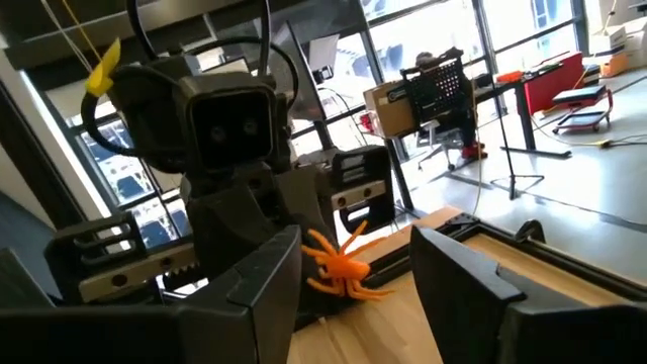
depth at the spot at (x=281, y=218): 0.17 m
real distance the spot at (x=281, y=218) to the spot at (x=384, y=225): 0.09 m
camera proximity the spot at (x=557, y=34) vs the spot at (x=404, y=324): the spot at (x=404, y=324)
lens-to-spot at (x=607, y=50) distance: 4.14 m
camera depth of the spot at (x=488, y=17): 3.86 m
